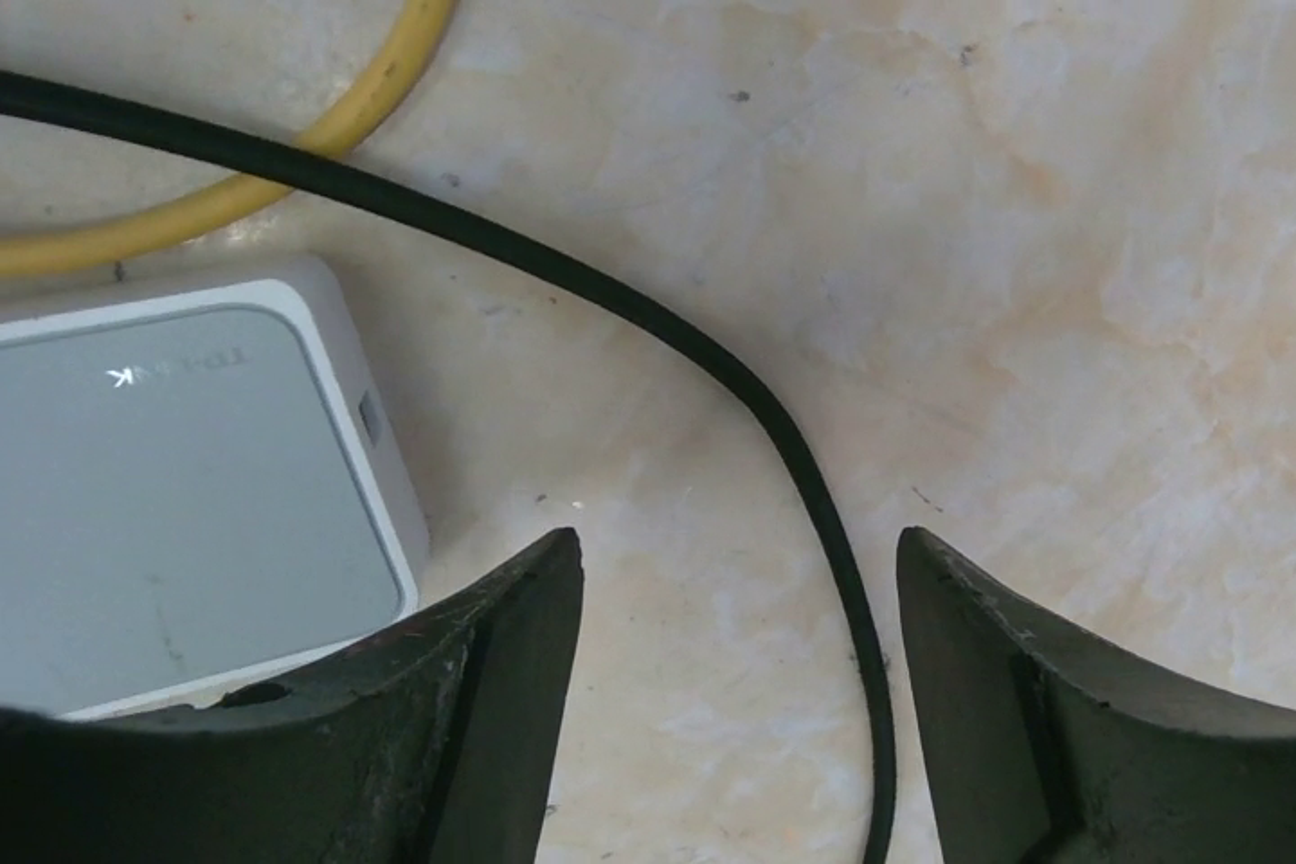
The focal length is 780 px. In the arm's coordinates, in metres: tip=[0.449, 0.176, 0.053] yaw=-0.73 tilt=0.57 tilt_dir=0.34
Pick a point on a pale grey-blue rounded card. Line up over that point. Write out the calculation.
Pale grey-blue rounded card: at (177, 504)
Spot straight below the gripper: (701, 480)
Offset right in the picture ~ -0.093 m
Offset up in the picture ~ 0.016 m (as if seen from straight overhead; perspective puts the point's pixel below the landing spot)
Picture right, in the arm's axes = (cos(yaw), sin(yaw)) = (cos(-0.73), sin(-0.73)) = (0.745, -0.667)
Picture up, in the arm's axes = (-sin(yaw), cos(yaw)) = (0.667, 0.745)
Move = offset right * picture right + offset up * picture up = -0.093 * (0.745, -0.667) + 0.016 * (0.667, 0.745) = (-0.059, 0.074) m
Target = tip + move = (0.449, 0.176) + (-0.059, 0.074) = (0.390, 0.250) m
Length of the move = sqrt((-0.059)**2 + 0.074**2) = 0.095 m
Lined up before the move (within 0.02 m)? 0.095 >= 0.02, so no
